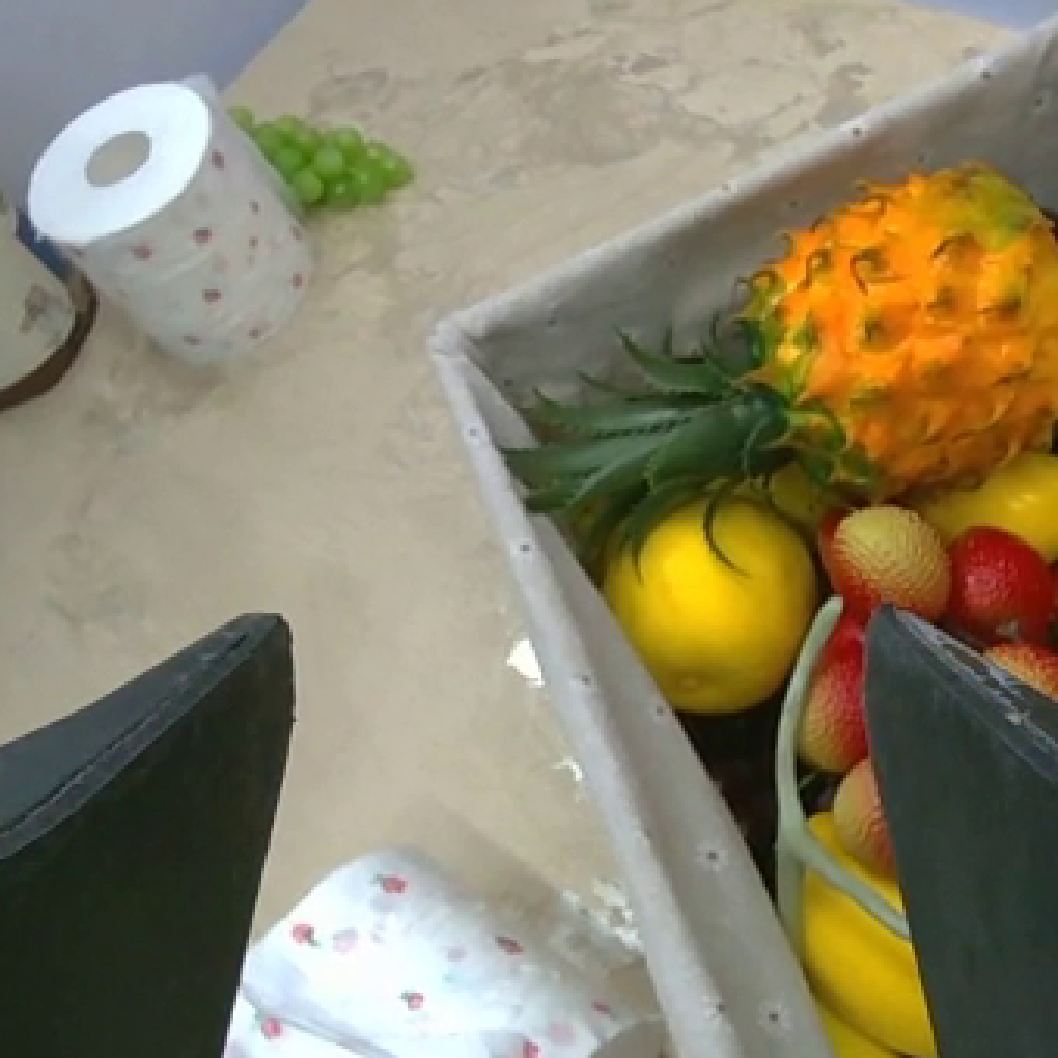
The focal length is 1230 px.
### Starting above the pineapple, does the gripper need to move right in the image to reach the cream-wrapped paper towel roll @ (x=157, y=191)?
no

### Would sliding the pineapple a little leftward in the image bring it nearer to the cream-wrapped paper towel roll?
yes

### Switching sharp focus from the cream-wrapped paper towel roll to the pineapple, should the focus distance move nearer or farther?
nearer

